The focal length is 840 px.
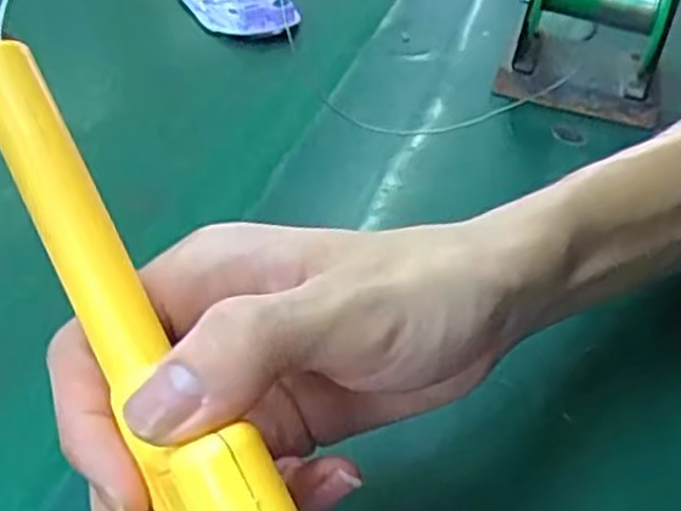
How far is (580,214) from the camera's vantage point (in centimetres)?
25.8

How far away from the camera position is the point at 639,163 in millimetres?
291

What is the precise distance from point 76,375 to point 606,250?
0.548 ft

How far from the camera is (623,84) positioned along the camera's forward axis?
47.9 centimetres

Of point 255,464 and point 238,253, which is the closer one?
point 255,464

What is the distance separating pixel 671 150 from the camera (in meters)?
0.301

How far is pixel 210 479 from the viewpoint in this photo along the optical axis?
0.168 metres

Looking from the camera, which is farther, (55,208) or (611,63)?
(611,63)

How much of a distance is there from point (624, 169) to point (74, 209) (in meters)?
0.182

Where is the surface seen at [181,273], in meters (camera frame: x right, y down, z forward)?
(-0.039, 0.004, 0.207)

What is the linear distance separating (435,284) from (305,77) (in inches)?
12.28

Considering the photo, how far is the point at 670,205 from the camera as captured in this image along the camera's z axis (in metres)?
0.290

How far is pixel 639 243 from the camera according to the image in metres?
0.281

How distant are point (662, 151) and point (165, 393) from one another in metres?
0.207

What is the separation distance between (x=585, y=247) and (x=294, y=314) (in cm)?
12.0

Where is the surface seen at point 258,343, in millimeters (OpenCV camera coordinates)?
(-17, 18, 173)

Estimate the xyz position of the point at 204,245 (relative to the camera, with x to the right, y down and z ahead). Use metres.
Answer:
(-0.033, -0.003, 0.211)

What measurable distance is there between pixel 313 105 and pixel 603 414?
24.2 cm

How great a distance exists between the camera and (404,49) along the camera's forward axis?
524 mm

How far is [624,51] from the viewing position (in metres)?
0.514

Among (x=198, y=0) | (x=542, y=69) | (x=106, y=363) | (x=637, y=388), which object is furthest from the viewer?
(x=198, y=0)

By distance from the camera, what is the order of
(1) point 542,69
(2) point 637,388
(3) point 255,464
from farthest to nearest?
(1) point 542,69 > (2) point 637,388 > (3) point 255,464

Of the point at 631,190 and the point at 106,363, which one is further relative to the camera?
the point at 631,190
